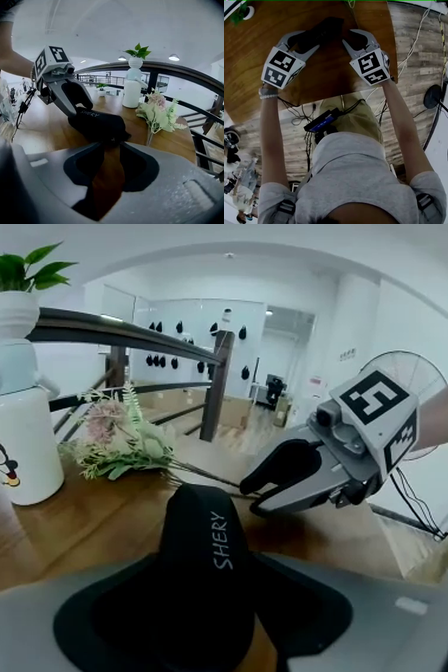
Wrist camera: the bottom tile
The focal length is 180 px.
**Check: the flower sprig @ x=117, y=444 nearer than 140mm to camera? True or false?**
False.

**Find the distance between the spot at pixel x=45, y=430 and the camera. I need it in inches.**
About 5.4in.

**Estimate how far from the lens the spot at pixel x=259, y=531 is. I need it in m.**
About 0.192m.

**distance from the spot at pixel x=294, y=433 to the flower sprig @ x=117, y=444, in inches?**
About 9.2in.

